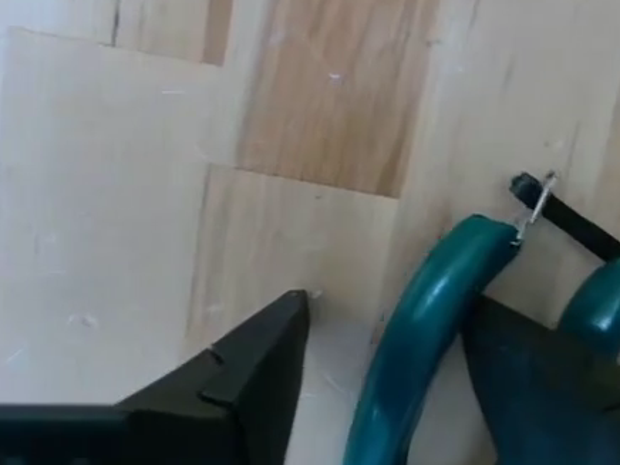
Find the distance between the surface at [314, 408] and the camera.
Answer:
About 0.089 m.
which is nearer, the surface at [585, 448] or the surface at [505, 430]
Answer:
The surface at [585, 448].
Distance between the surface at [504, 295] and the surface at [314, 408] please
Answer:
About 0.042 m.
